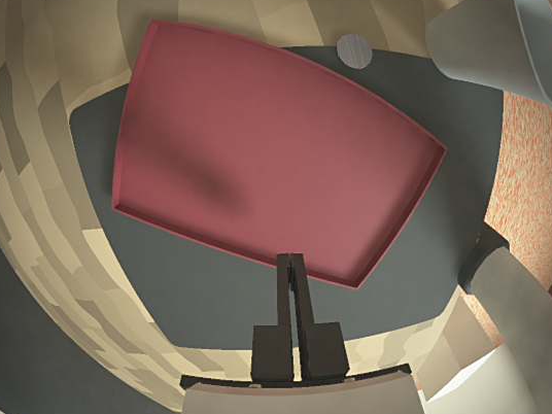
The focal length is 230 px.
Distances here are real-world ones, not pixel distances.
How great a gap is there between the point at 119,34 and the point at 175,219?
0.513 feet

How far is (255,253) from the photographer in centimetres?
18.0

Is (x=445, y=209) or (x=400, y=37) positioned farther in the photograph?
(x=445, y=209)

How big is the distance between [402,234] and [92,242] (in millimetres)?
307

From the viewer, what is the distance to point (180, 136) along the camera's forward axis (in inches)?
5.47

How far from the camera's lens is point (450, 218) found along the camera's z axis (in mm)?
176

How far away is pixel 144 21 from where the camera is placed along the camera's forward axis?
4.04 inches

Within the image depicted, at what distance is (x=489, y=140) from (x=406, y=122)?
0.11 meters

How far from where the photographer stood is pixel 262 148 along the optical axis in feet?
0.48

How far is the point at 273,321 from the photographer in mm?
227

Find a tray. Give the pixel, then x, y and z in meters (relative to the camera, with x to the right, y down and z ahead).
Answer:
(266,153), at (-0.006, -0.035, 0.147)

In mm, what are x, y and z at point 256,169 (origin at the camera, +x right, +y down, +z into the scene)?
(-13, -25, 151)

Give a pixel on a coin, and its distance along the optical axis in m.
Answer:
(353, 50), 0.118 m

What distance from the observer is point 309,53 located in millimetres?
121

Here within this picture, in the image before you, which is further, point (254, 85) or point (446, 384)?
point (446, 384)

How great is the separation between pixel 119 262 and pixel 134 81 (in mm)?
173

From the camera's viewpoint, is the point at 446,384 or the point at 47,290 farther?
the point at 446,384

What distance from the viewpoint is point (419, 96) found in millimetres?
130

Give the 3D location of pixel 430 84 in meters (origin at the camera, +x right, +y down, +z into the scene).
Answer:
(0.117, -0.093, 0.126)
